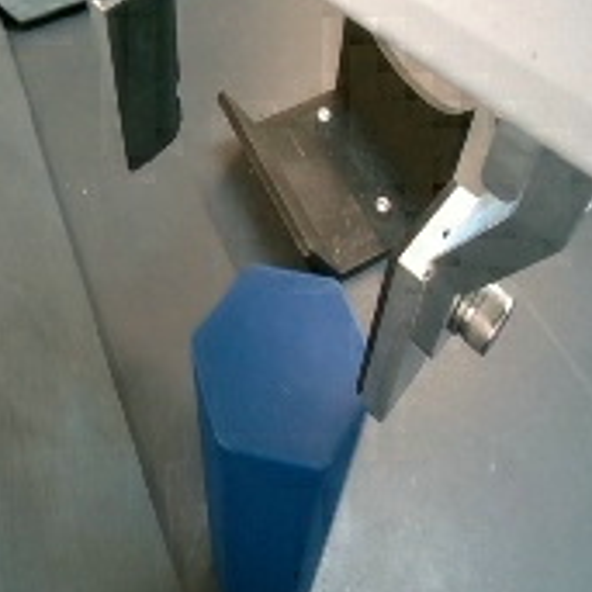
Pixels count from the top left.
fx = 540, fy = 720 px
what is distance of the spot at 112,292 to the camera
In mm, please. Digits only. 330
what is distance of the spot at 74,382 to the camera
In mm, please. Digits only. 265
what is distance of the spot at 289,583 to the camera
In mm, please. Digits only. 190
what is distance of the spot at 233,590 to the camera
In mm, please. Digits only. 208
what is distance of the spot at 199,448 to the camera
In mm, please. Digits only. 288
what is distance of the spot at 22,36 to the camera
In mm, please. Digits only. 441
